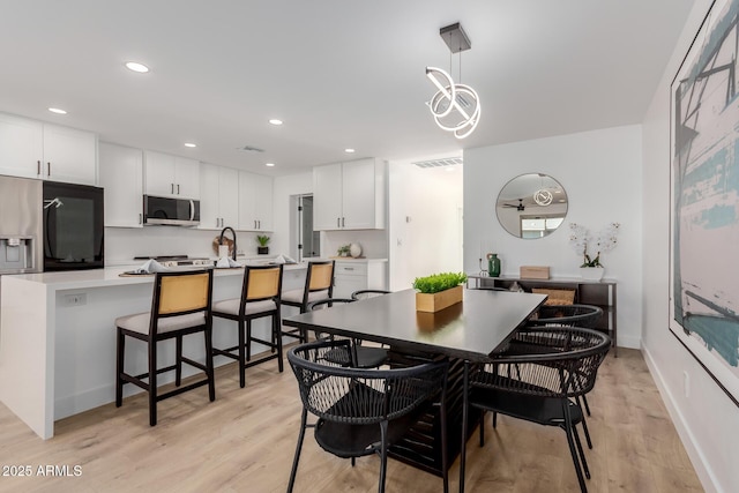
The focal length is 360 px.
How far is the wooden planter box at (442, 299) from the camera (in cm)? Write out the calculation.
Opposite edges: (415, 304), (463, 296)
Real size ≈ 26.7 cm
Apparent size = √((463 - 415)² + (304 - 296)²) = 49 px
Distance from the camera = focal length · real size / apparent size = 360 · 26.7 / 49 = 196.2 cm
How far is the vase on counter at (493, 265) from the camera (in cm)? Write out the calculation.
Opposite edges: (493, 253), (494, 277)
Real size ≈ 29.6 cm
Apparent size = √((494 - 493)² + (277 - 253)²) = 24 px
Distance from the camera = focal length · real size / apparent size = 360 · 29.6 / 24 = 444.0 cm
